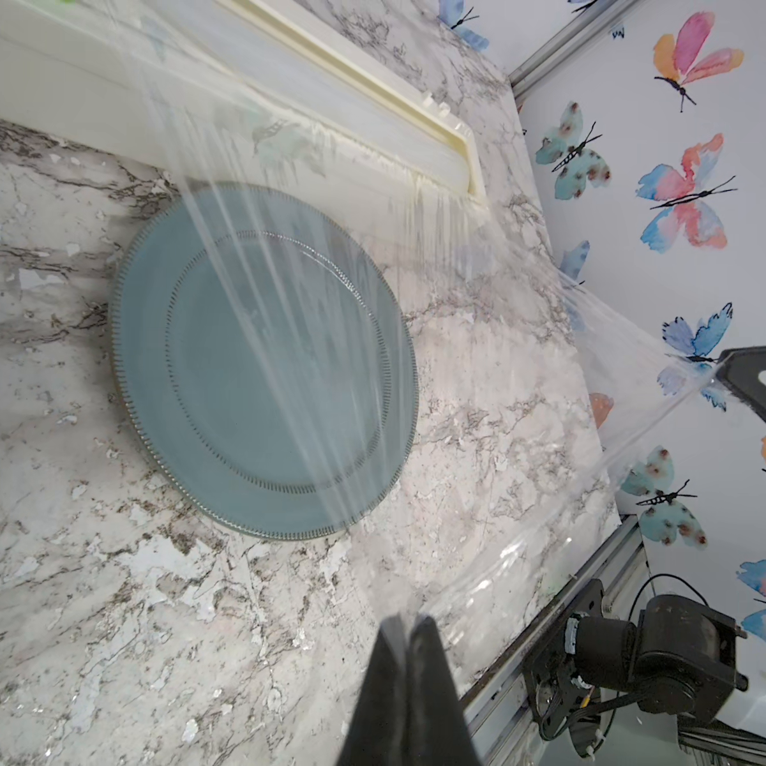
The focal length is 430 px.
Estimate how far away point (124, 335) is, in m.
0.227
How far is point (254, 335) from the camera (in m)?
0.288
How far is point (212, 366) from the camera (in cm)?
26.4
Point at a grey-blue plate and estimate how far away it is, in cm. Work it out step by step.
Position in the image: (202, 372)
Endpoints: (153, 218), (376, 506)
Apparent span = sqrt((376 - 153)^2 + (506 - 218)^2) = 364 px
Actual span ≈ 23.3 cm
Depth = focal length * actual span / apparent span = 430 * 23.3 / 364 = 27.5 cm
